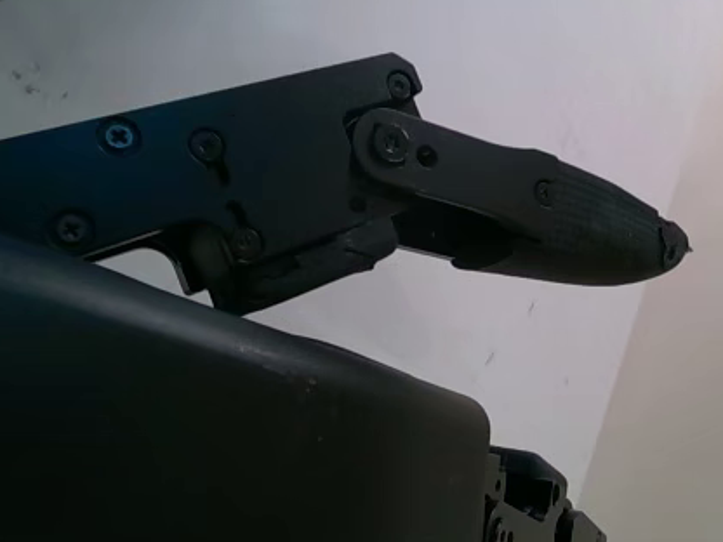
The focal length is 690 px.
Is the distance from the camera to the spot at (87, 37) greater than the distance to the spot at (263, 218)?
Yes.

what is distance of the spot at (529, 58) to the camera
(in millimetres) Roughly is fine.
350 millimeters.

Can you tell how far the spot at (244, 18) is from the camera? (in millimetres) Roughly is fine.
222 millimeters.

Tell me how far into the scene the spot at (649, 471) sits, measured from the camera. (in millimetres) Roughly is fine.
530 millimeters.

Is it the spot at (663, 124) or the spot at (355, 251) that's farther from the camera?
The spot at (663, 124).

